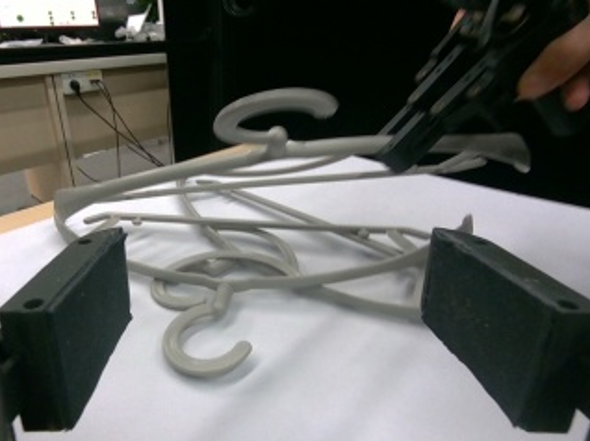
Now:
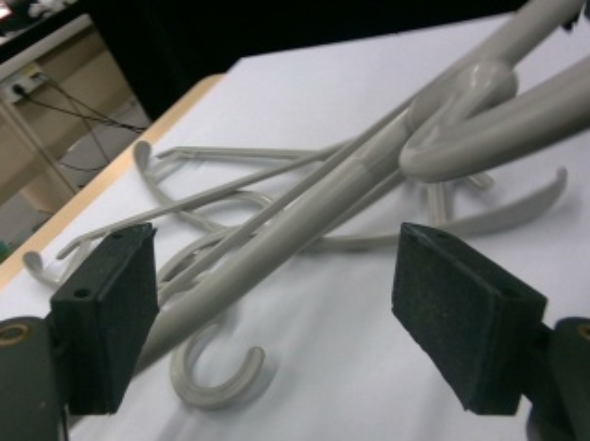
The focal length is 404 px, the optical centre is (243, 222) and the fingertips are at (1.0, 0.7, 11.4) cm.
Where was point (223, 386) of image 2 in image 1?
[208, 360]
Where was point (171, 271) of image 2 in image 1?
[185, 265]
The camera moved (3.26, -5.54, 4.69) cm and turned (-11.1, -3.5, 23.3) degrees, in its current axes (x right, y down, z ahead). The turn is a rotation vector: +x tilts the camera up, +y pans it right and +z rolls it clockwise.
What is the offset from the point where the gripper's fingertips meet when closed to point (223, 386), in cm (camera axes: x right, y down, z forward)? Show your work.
In image 1: (208, 360)
Lens distortion: small
Without the rotation = (208, 360) rotated by (11.1, 3.5, -23.3) degrees = (273, 277)
Shift in y = 277 - 386 = -109 px
Pixels from centre = 277 - 222 = 55 px
Depth = (focal length * move down - pixels from centre * move ahead) / shift = (404 * (-5.54) - 55 * 4.69) / (-109) = (-2238.16 - 257.95) / (-109) = -2496.11 / (-109) = 22.9 cm
Right of the camera = (x - centre x) * depth / focal length = (223 - 243) * 22.9 / 404 = -1.1 cm
Down from the camera = (y - centre y) * depth / focal length = (386 - 222) * 22.9 / 404 = 9.3 cm
From the fingertips = (right, down, depth) - fingertips = (-1.1, 9.3, 22.9) - (1.0, 0.7, 11.4) = (-2.1, 8.6, 11.5) cm
Would closing now pinch that exact spot? no
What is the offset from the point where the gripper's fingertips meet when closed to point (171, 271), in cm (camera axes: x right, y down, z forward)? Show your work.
In image 1: (185, 265)
Lens distortion: small
Without the rotation = (185, 265) rotated by (11.1, 3.5, -23.3) degrees = (215, 203)
Shift in y = 203 - 271 = -68 px
Pixels from centre = 203 - 222 = -19 px
Depth = (focal length * move down - pixels from centre * move ahead) / shift = (404 * (-5.54) - (-19) * 4.69) / (-68) = (-2238.16 - (-89.11)) / (-68) = -2149.05 / (-68) = 31.6 cm
Right of the camera = (x - centre x) * depth / focal length = (171 - 243) * 31.6 / 404 = -5.6 cm
Down from the camera = (y - centre y) * depth / focal length = (271 - 222) * 31.6 / 404 = 3.8 cm
From the fingertips = (right, down, depth) - fingertips = (-5.6, 3.8, 31.6) - (1.0, 0.7, 11.4) = (-6.6, 3.1, 20.2) cm
Would closing now pinch that exact spot? no
